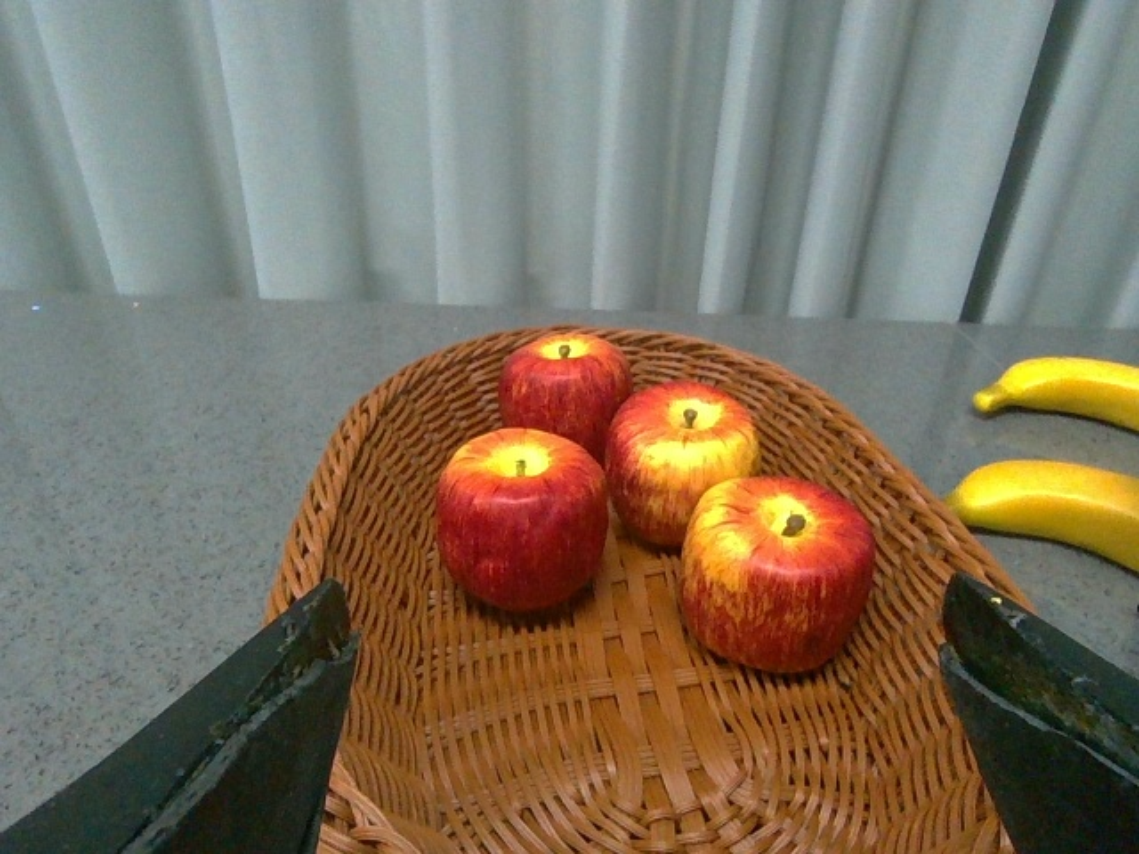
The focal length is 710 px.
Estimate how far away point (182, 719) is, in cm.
6.9
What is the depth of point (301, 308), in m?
0.642
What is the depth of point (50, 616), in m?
0.303
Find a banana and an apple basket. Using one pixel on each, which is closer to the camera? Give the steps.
Banana: at (1065, 502), depth: about 35.1 cm
Apple basket: at (579, 728), depth: about 24.7 cm
Comparison: 24.7 < 35.1
Closer: apple basket
